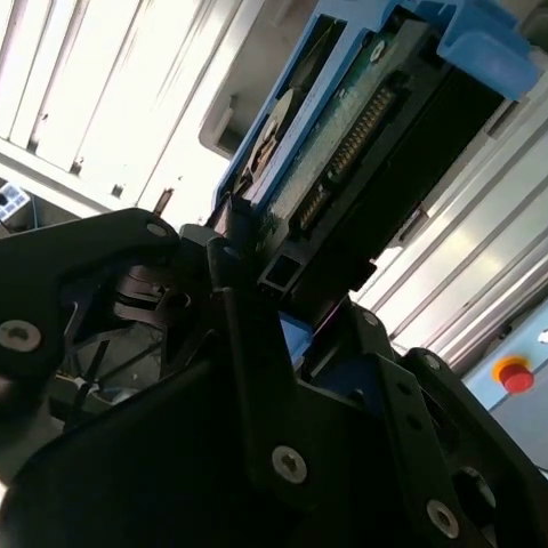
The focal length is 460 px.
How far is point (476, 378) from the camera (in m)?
0.468
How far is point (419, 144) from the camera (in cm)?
9.6
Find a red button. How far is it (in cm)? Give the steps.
Location: (517, 379)
Opposite edges: (508, 365), (525, 391)
Span in the image = √((525 − 508)² + (391 − 365)²) = 31 px
Real span ≈ 3.0 cm
Distance from the camera = focal length × real span / span in the image = 460 × 3.0 / 31 = 44.5 cm
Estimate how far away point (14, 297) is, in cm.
7.4
